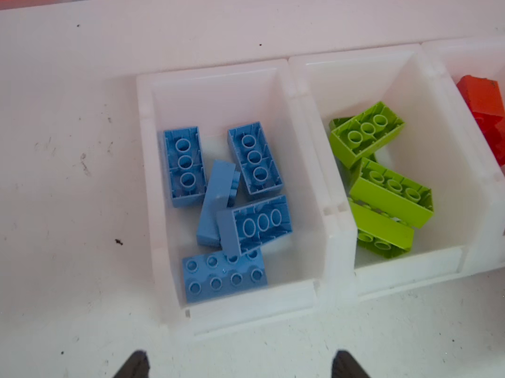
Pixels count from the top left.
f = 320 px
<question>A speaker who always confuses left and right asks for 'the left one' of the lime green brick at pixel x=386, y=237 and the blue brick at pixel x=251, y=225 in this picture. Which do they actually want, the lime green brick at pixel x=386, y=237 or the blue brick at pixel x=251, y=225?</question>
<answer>the lime green brick</answer>
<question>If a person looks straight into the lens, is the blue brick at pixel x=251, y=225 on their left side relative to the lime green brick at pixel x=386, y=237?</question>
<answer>no</answer>
